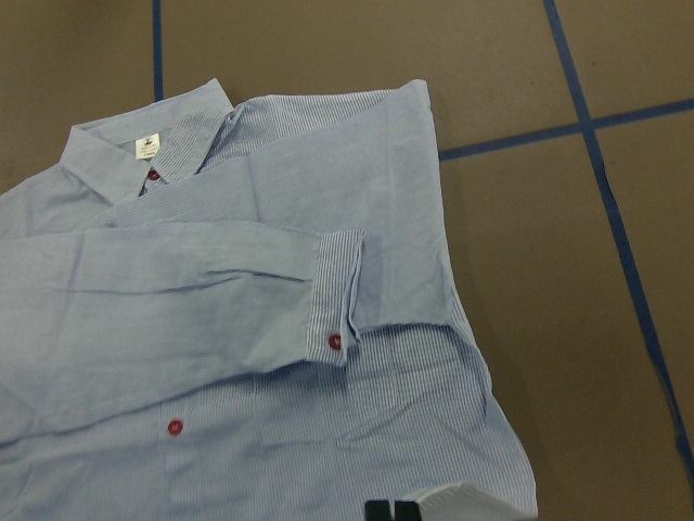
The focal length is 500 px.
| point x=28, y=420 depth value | 442 millimetres |
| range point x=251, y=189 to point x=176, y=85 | 159 millimetres |
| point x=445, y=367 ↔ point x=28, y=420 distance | 366 millimetres |
